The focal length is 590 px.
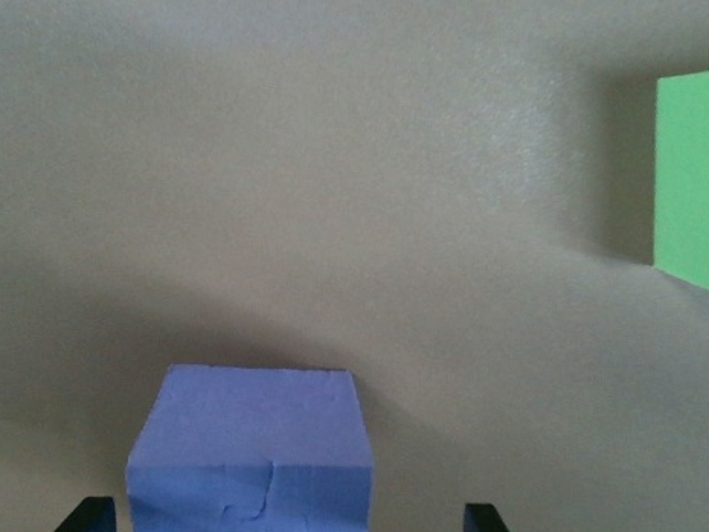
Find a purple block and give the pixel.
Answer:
(250, 508)

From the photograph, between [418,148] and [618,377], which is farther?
[618,377]

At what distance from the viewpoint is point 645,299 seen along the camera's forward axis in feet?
0.659

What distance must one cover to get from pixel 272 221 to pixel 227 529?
0.090 metres

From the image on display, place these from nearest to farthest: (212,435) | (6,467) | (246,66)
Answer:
(212,435) → (246,66) → (6,467)

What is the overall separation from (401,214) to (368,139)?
25mm

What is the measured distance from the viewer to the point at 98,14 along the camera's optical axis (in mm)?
163

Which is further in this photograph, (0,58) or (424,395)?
(424,395)

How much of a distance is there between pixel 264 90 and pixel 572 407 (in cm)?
14.9

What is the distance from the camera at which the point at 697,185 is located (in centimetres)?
17.5

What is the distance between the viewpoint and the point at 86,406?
0.629ft

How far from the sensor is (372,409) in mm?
202

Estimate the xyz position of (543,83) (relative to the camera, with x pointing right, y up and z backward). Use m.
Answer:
(0.055, 0.053, -0.179)

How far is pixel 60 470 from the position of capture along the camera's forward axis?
0.646 feet

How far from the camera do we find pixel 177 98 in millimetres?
170

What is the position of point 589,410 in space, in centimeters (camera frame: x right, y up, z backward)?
(8.4, -5.2, -21.0)

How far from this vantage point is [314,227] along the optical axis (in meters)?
0.184

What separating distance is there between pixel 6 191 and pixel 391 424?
5.64 inches
